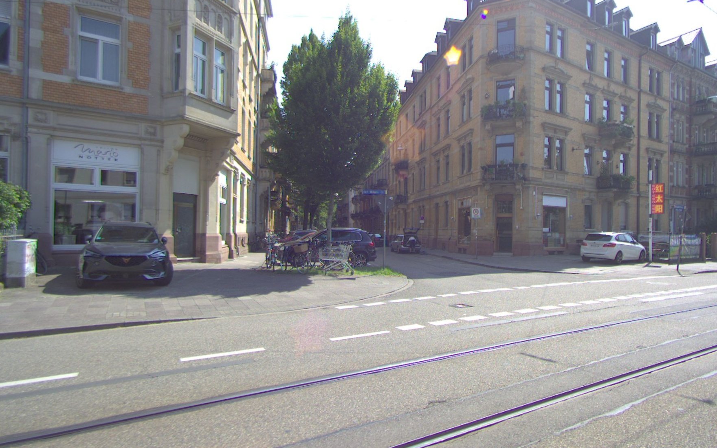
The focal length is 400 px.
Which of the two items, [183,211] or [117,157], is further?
[183,211]

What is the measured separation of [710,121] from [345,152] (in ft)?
137

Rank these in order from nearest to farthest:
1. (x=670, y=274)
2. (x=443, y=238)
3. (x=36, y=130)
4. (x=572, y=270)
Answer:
(x=36, y=130) → (x=670, y=274) → (x=572, y=270) → (x=443, y=238)

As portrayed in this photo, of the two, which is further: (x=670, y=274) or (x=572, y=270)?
(x=572, y=270)

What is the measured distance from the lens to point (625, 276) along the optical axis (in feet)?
43.5

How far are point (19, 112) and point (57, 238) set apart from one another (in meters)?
4.62

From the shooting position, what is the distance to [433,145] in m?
35.4

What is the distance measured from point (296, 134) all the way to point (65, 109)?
24.0ft

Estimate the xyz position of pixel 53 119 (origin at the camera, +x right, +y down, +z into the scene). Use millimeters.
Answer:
(-9630, -3192, 13123)

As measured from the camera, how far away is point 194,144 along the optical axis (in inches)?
637

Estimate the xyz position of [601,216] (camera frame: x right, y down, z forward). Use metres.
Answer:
(18.40, -0.56, 29.72)

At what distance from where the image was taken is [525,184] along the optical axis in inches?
960

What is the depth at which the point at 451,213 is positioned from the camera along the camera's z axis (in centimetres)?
3004

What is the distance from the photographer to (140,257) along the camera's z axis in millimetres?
9340

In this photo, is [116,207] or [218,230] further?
[218,230]

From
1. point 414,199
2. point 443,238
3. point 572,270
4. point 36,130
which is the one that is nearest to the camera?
point 36,130

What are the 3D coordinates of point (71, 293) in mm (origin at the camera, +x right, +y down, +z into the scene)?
(-5562, 1303, 7996)

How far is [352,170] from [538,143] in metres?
16.0

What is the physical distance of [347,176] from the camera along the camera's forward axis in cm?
1450

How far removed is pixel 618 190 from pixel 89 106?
1258 inches

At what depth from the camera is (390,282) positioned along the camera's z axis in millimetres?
11389

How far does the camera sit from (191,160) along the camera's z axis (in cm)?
1625

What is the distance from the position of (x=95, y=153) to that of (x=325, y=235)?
26.6 ft
